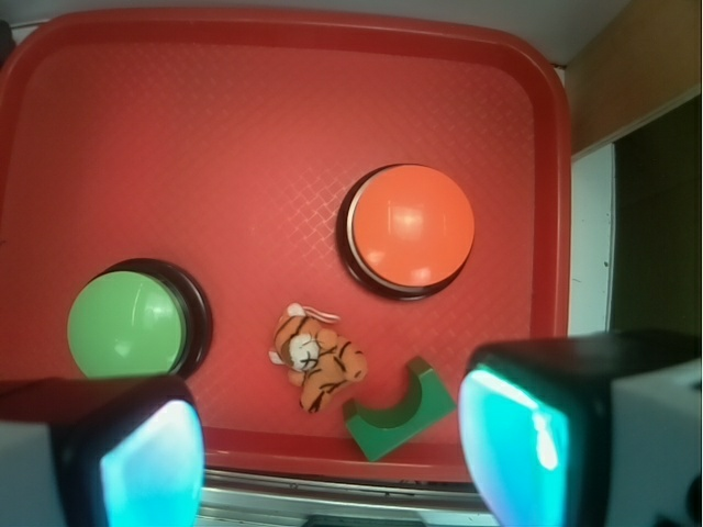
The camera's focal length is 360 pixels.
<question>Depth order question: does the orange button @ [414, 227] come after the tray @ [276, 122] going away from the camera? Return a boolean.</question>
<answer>false</answer>
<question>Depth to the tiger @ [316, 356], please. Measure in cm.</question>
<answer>21.0 centimetres</answer>
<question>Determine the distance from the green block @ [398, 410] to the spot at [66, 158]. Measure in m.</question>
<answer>0.284 metres</answer>
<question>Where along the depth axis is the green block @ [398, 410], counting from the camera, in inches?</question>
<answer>8.9 inches</answer>
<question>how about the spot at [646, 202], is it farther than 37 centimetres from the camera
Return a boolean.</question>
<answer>false</answer>
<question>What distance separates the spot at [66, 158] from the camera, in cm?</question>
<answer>24.3 centimetres</answer>
